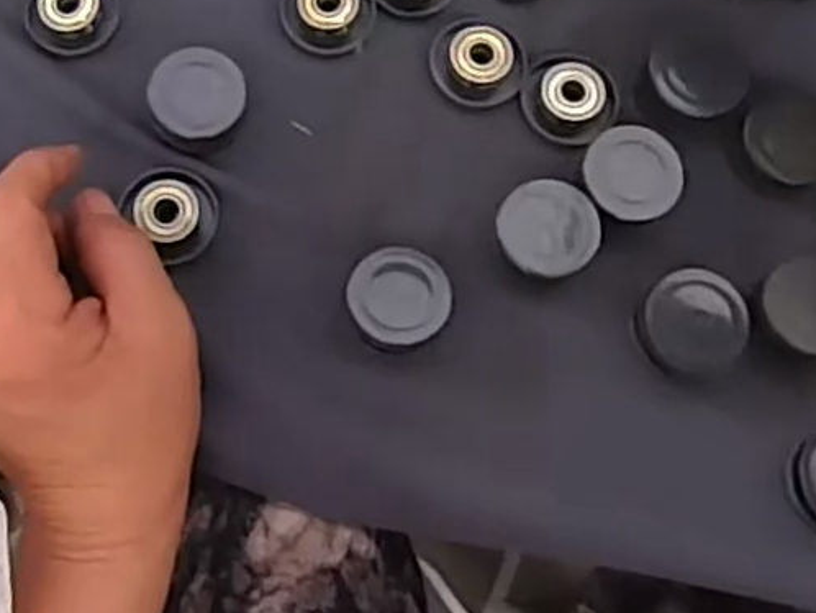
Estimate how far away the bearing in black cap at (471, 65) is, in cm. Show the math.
Edges: (430, 63), (523, 63)
Real size ≈ 3.3 cm
Size in pixels = 523 - 430 = 93 px
Focal length ≈ 1070 px
Depth = focal length × real size / size in pixels = 1070 × 3.3 / 93 = 38.0 cm
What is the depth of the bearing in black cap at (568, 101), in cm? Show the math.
Edges: (522, 101), (615, 101)
Real size ≈ 3.2 cm
Size in pixels = 615 - 522 = 93 px
Depth = focal length × real size / size in pixels = 1070 × 3.2 / 93 = 36.8 cm
